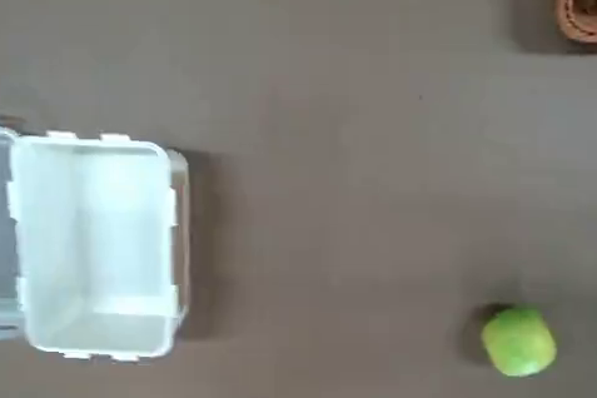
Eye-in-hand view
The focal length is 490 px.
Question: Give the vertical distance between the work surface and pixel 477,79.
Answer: Roughly 0.0 cm.

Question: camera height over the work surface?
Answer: Roughly 57.4 cm.

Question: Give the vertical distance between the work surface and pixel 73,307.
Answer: Roughly 2.6 cm.

